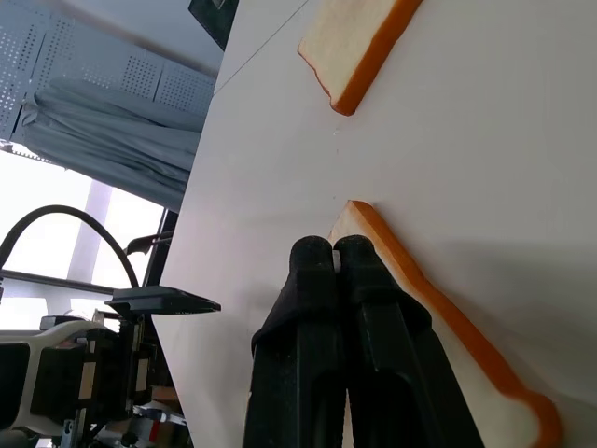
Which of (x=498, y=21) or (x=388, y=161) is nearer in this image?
(x=498, y=21)

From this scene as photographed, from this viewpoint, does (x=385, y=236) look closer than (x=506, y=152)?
No

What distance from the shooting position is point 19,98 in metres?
1.20

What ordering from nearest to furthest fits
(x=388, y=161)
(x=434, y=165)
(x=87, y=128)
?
(x=434, y=165) → (x=388, y=161) → (x=87, y=128)

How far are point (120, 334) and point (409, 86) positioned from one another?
0.23 m

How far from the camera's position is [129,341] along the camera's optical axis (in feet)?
0.79

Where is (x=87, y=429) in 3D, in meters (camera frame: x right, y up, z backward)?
(-0.119, -0.119, -0.210)

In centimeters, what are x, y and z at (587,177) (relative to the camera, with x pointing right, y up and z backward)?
(7.6, 1.2, -9.4)

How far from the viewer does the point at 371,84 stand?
0.643 feet

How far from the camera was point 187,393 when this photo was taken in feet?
1.11

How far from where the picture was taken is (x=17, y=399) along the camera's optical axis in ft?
0.67

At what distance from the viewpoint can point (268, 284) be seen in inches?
9.59

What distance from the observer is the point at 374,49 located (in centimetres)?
18.7

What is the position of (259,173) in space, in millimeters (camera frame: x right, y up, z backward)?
(-29, 44, -314)

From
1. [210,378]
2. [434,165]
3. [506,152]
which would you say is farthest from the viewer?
[210,378]

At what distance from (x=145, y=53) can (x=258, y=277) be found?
1.41m

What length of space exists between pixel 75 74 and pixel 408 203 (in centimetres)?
147.1

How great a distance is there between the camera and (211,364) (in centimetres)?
29.9

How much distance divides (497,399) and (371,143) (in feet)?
0.40

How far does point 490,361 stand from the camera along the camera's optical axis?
0.10 metres

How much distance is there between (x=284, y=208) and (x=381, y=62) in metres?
0.11

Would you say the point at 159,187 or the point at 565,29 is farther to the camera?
the point at 159,187

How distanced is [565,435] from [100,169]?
1.44 meters
